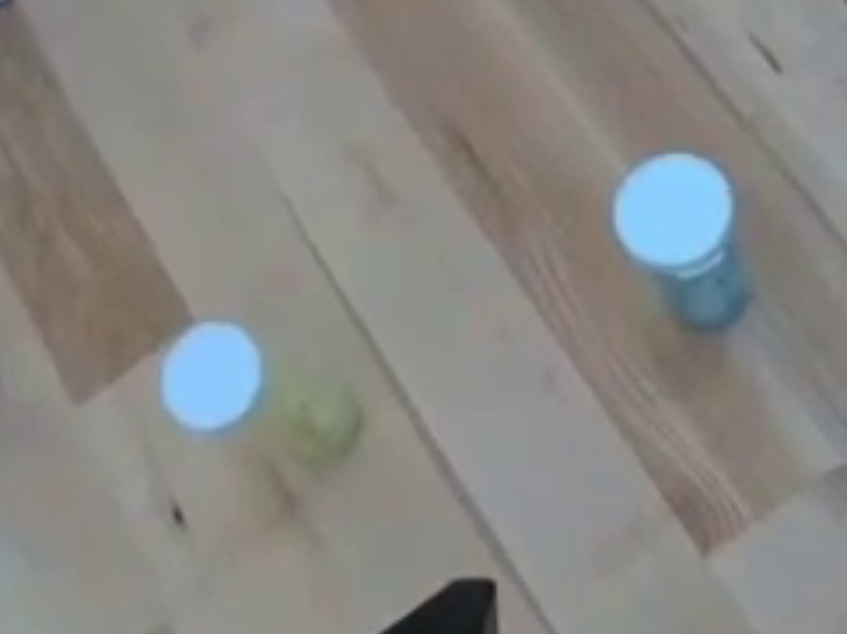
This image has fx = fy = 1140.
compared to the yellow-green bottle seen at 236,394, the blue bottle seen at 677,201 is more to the right in this shot.
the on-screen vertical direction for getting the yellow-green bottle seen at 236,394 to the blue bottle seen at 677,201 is up
